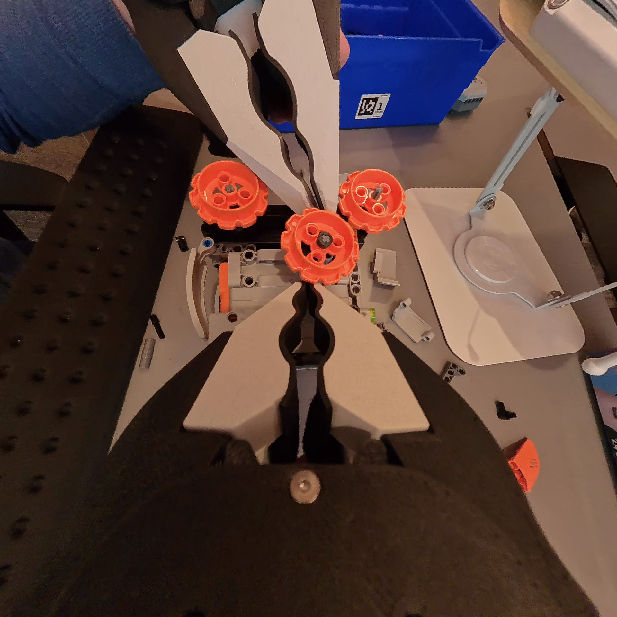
Q: distance between the point at column 492, row 76 and the point at column 371, row 122, in cm? Round it. Answer: roughly 32 cm
Who's closer to the camera, the point at column 98, row 408 or the point at column 371, row 122? Answer: the point at column 98, row 408
From the camera, how far is the point at column 388, row 363, in cm? Round it. Answer: roughly 8 cm
